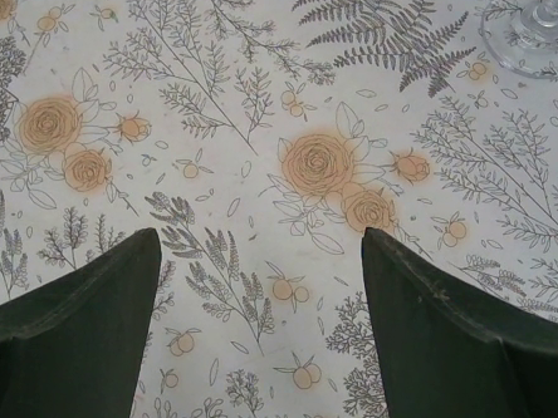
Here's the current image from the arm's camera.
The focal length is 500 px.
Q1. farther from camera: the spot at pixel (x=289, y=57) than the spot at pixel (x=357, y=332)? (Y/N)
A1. Y

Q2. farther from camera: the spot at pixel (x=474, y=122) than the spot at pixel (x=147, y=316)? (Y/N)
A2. Y

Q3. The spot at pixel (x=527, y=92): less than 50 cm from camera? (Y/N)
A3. Y

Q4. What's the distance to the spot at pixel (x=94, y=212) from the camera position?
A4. 29.1 cm

